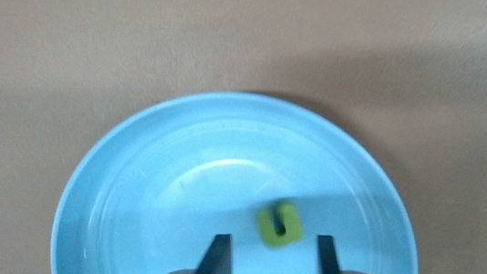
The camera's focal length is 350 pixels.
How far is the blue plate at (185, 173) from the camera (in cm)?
18.4
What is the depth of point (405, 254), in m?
0.192
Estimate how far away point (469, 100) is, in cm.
19.6
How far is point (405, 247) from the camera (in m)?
0.191
